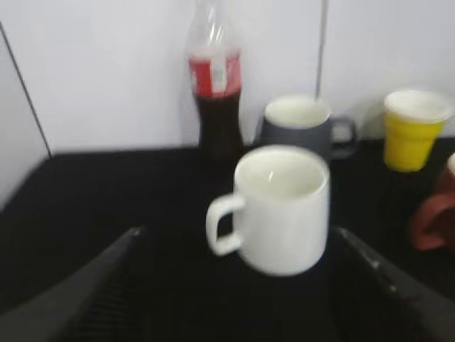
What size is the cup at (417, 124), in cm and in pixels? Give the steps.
Actual size ≈ 9.8 cm
Edges: (417, 170), (418, 91)
Size in pixels = √((418 − 417)² + (170 − 91)²) = 79 px
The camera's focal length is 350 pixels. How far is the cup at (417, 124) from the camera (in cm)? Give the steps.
Depth = focal length × actual size ÷ size in pixels = 350 × 9.8 ÷ 79 = 43.4 cm
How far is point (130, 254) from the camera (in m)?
0.10
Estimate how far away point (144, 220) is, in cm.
36.3
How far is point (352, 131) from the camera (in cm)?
47.5
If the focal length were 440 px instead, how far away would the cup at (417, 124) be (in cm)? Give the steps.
Depth = focal length × actual size ÷ size in pixels = 440 × 9.8 ÷ 79 = 54.6 cm
